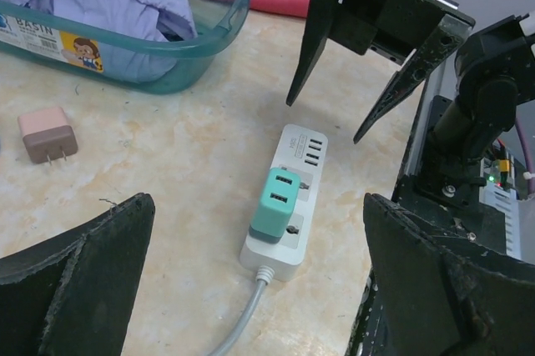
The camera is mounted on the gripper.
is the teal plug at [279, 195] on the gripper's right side yes
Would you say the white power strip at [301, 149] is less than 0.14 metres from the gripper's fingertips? no
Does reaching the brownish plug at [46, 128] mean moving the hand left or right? left
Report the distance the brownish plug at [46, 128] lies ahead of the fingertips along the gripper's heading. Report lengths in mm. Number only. 148
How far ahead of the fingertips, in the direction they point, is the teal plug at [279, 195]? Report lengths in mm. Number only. 67
